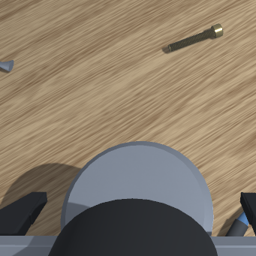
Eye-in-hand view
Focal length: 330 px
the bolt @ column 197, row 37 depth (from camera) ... 31.2 cm
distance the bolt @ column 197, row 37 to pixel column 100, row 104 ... 11.3 cm
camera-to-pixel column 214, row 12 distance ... 33.2 cm
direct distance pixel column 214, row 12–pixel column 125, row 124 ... 15.1 cm
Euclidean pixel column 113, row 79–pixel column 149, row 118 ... 5.7 cm
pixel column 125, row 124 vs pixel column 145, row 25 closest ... pixel column 125, row 124
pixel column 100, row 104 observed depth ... 31.3 cm
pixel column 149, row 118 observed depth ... 29.5 cm
